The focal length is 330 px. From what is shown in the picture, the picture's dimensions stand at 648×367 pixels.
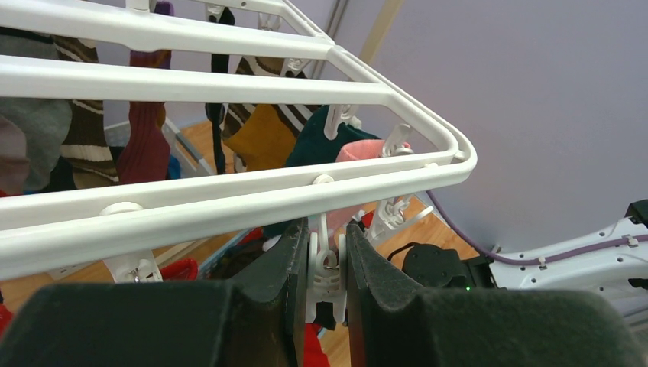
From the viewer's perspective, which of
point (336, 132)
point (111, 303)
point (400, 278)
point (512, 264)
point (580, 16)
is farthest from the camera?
point (580, 16)

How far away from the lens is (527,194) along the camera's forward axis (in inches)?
30.74

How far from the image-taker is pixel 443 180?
17.5cm

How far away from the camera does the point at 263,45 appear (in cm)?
25.3

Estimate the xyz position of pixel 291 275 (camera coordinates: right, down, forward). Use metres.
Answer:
(-0.010, 0.023, 0.086)

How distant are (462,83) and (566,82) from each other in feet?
0.67

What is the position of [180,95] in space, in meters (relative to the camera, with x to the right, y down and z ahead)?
(-0.075, -0.046, 0.165)

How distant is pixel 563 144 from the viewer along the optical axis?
2.260ft

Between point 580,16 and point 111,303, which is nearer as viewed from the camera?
point 111,303

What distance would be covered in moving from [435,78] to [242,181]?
0.79 meters

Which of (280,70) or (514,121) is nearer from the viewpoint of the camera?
(280,70)

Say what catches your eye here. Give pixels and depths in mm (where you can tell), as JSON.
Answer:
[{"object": "hanger", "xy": [229, 200]}, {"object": "white clip", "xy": [325, 264], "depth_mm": 142}, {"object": "teal sock", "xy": [317, 149], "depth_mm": 293}, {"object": "brown-striped sock", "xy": [84, 130], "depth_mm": 441}, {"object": "mustard sock", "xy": [264, 138], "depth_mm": 416}, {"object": "maroon sock", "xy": [145, 145], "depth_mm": 497}]

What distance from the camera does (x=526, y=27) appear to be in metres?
0.65

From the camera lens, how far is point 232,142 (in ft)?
1.46

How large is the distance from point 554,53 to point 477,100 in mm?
169

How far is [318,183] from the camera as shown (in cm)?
13.8

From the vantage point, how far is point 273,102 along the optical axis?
0.20 meters

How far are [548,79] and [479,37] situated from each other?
0.17 m
